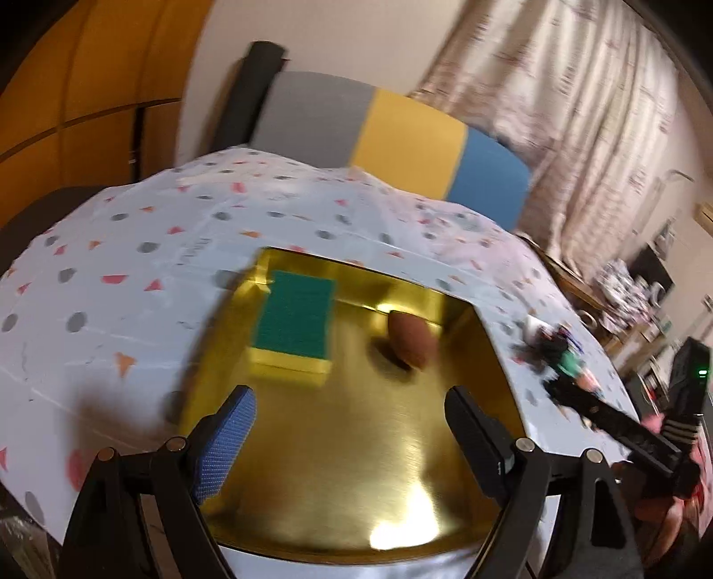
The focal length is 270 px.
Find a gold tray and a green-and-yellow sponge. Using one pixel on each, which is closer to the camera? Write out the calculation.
Gold tray: at (357, 499), depth ≈ 17.4 cm
Green-and-yellow sponge: at (296, 323), depth ≈ 24.5 cm
Comparison: 17.4 < 24.5
Closer: gold tray
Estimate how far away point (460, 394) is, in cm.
10.0
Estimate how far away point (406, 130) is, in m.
0.831
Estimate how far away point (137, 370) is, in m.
0.186
